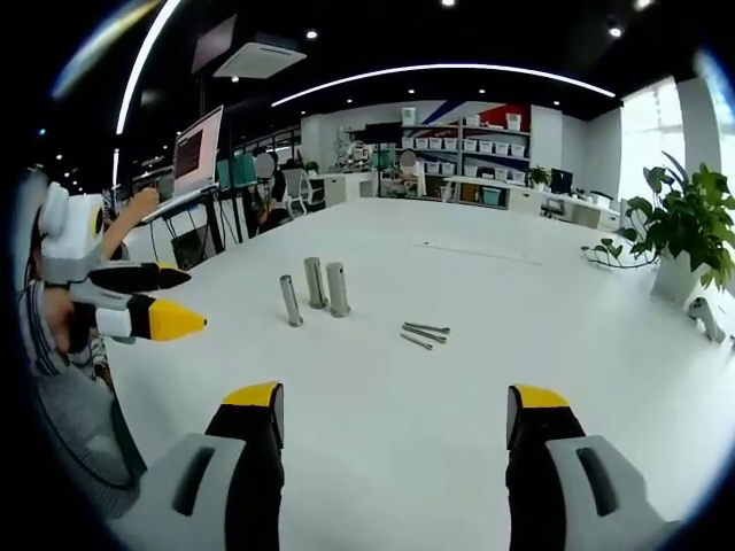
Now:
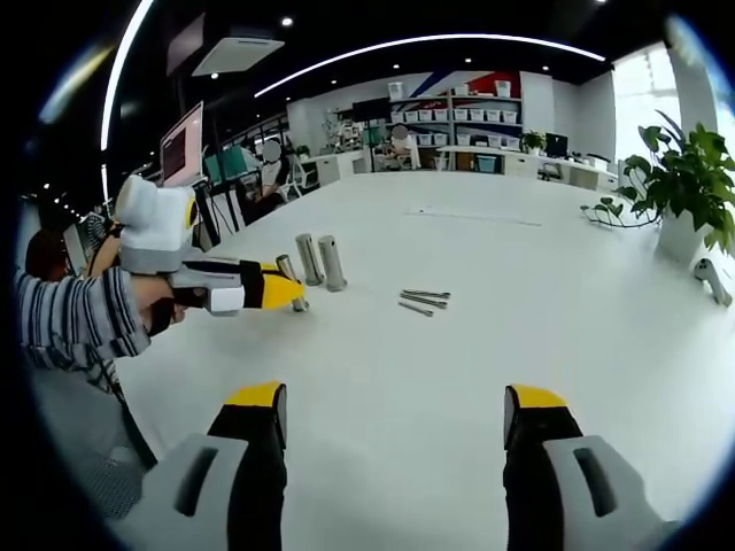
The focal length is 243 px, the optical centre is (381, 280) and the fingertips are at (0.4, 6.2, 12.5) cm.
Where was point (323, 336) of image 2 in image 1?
[324, 358]
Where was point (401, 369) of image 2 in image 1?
[399, 398]
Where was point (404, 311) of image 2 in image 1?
[405, 343]
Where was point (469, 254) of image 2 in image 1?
[470, 290]
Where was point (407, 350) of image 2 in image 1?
[406, 381]
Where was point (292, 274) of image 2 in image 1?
[292, 295]
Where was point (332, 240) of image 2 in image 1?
[340, 267]
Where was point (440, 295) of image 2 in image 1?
[440, 330]
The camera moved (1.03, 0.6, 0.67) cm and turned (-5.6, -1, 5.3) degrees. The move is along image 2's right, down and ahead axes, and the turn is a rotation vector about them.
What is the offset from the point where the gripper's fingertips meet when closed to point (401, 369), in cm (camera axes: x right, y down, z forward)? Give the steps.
In image 1: (399, 398)
Lens distortion: too large to triangulate
Depth by eye ≈ 18.6 cm
Right of the camera ≈ 1.6 cm
Down from the camera ≈ 7.1 cm
Offset = (right, down, depth) − fingertips = (1.6, 7.1, 18.6) − (0.4, 6.2, 12.5) = (1.2, 0.9, 6.1) cm
Would the fingertips close on that exact spot? no
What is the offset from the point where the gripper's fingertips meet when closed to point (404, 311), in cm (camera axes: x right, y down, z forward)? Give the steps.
In image 1: (405, 343)
Lens distortion: small
Without the rotation = (405, 343) rotated by (5.6, 1, -5.3) degrees = (413, 316)
Disparity in x = 413 − 404 = 9 px, too small to triangulate
Depth by eye ≈ 24.5 cm
Right of the camera = (x − centre x) × depth ÷ focal length = (404 − 381) × 24.5 ÷ 243 = 2.3 cm
Down from the camera = (y − centre y) × depth ÷ focal length = (311 − 280) × 24.5 ÷ 243 = 3.1 cm
Offset = (right, down, depth) − fingertips = (2.3, 3.1, 24.5) − (0.4, 6.2, 12.5) = (1.9, -3.1, 12.0) cm
Would the fingertips close on that exact spot? no
